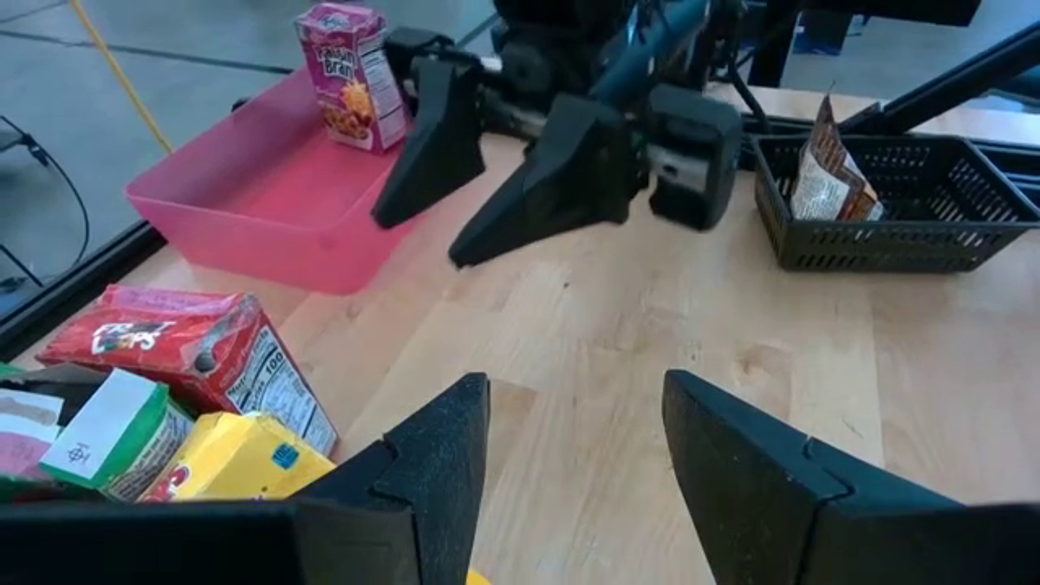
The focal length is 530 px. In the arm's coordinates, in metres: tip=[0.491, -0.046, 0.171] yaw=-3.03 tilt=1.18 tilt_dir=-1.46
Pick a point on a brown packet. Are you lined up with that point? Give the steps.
Brown packet: pixel (829, 163)
Where the gripper would land if it went straight down: below the image
Offset right in the image ≈ 0.192 m
Offset up in the image ≈ 0.248 m
Image right, in the arm's axes = (cos(yaw), sin(yaw)) = (cos(-3.03), sin(-3.03)) = (-0.994, -0.111)
Image up, in the arm's axes = (-sin(yaw), cos(yaw)) = (0.111, -0.994)
Move = offset right · image right + offset up · image up = 0.192 · (-0.994, -0.111) + 0.248 · (0.111, -0.994) = (-0.163, -0.268) m
Target = tip + move = (0.491, -0.046) + (-0.163, -0.268) = (0.328, -0.314) m
Distance to move = √((-0.163)² + (-0.268)²) = 0.314 m
Lined up (within 0.02 m)? 0.314 ≥ 0.02, so no
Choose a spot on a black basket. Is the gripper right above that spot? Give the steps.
Black basket: pixel (927, 194)
Where the gripper would land if it went straight down: below the image
Offset right in the image ≈ 0.307 m
Offset up in the image ≈ 0.291 m
Image right, in the arm's axes = (cos(yaw), sin(yaw)) = (cos(-3.03), sin(-3.03)) = (-0.994, -0.111)
Image up, in the arm's axes = (-sin(yaw), cos(yaw)) = (0.111, -0.994)
Move = offset right · image right + offset up · image up = 0.307 · (-0.994, -0.111) + 0.291 · (0.111, -0.994) = (-0.273, -0.323) m
Target = tip + move = (0.491, -0.046) + (-0.273, -0.323) = (0.218, -0.369) m
Distance to move = √((-0.273)² + (-0.323)²) = 0.423 m
Lined up (within 0.02 m)? 0.423 ≥ 0.02, so no
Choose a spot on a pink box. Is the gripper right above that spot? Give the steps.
Pink box: pixel (351, 73)
Where the gripper would land if it went straight down: below the image
Offset right in the image ≈ -0.164 m
Offset up in the image ≈ 0.410 m
Image right, in the arm's axes = (cos(yaw), sin(yaw)) = (cos(-3.03), sin(-3.03)) = (-0.994, -0.111)
Image up, in the arm's axes = (-sin(yaw), cos(yaw)) = (0.111, -0.994)
Move = offset right · image right + offset up · image up = -0.164 · (-0.994, -0.111) + 0.410 · (0.111, -0.994) = (0.209, -0.389) m
Target = tip + move = (0.491, -0.046) + (0.209, -0.389) = (0.700, -0.435) m
Distance to move = √(0.209² + (-0.389)²) = 0.442 m
Lined up (within 0.02 m)? 0.442 ≥ 0.02, so no
